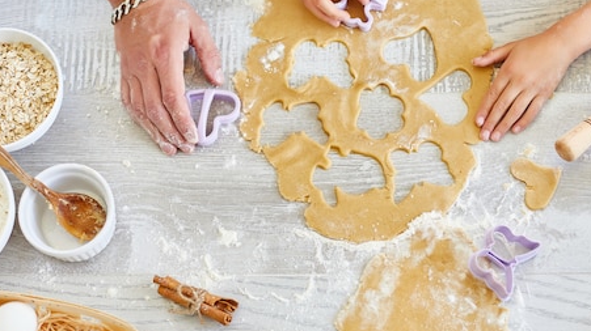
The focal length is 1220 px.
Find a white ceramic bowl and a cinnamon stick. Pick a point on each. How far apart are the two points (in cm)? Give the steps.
White ceramic bowl: at (47, 221), depth ≈ 126.2 cm
Cinnamon stick: at (197, 300), depth ≈ 120.9 cm
Difference across the image ≈ 17.9 cm
Depth difference = 126.2 - 120.9 = 5.3 cm
Distance = sqrt(difference across the image^2 + depth difference^2) = sqrt(17.9^2 + 5.3^2) = 18.7 cm
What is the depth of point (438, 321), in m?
1.22
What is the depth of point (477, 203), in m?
1.27
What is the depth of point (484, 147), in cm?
129.4
